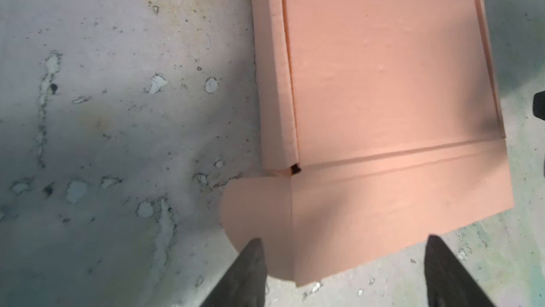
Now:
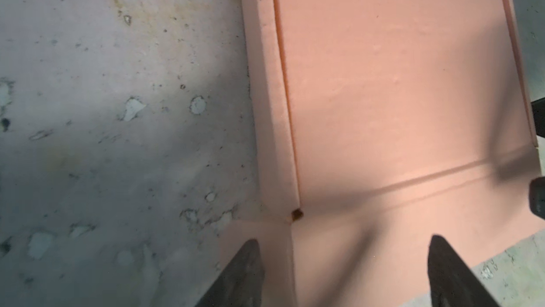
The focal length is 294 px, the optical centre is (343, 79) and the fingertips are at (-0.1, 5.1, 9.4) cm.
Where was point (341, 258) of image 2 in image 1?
[331, 211]
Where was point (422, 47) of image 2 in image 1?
[404, 44]
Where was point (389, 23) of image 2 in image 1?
[376, 22]
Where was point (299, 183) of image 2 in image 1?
[298, 144]
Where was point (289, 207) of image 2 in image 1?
[289, 162]
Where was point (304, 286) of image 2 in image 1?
[299, 230]
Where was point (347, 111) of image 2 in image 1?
[339, 90]
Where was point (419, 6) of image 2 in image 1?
[402, 10]
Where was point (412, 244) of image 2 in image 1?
[390, 207]
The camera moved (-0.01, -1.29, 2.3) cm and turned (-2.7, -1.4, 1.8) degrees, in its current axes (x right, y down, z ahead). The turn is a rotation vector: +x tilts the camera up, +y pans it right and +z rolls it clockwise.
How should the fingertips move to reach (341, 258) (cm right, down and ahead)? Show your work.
In image 1: (331, 211)
Lens distortion: small
Without the rotation = (331, 211) rotated by (2.7, 1.4, -1.8) degrees = (342, 195)
Shift in y = 195 - 258 = -63 px
Pixels from centre = 195 - 79 = 116 px
Depth = (focal length · move down - pixels from centre · move ahead) / shift = (294 · (-1.29) - 116 · 2.3) / (-63) = (-379.26 - 266.8) / (-63) = -646.06 / (-63) = 10.3 cm
Right of the camera ≈ 0.0 cm
Down from the camera ≈ 5.8 cm
Offset = (right, down, depth) - fingertips = (0.0, 5.8, 10.3) - (-0.1, 5.1, 9.4) = (0.1, 0.7, 0.9) cm
Between the fingers? maybe
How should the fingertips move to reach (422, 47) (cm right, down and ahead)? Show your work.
In image 1: (404, 44)
Lens distortion: small
Without the rotation = (404, 44) rotated by (2.7, 1.4, -1.8) degrees = (411, 28)
Shift in y = 28 - 47 = -19 px
Pixels from centre = 28 - 79 = -51 px
Depth = (focal length · move down - pixels from centre · move ahead) / shift = (294 · (-1.29) - (-51) · 2.3) / (-19) = (-379.26 - (-117.3)) / (-19) = -261.96 / (-19) = 13.8 cm
Right of the camera = (x - centre x) · depth / focal length = (422 - 343) · 13.8 / 294 = 3.7 cm
Down from the camera = (y - centre y) · depth / focal length = (47 - 79) · 13.8 / 294 = -1.5 cm
Offset = (right, down, depth) - fingertips = (3.7, -1.5, 13.8) - (-0.1, 5.1, 9.4) = (3.8, -6.6, 4.4) cm
Between the fingers? no
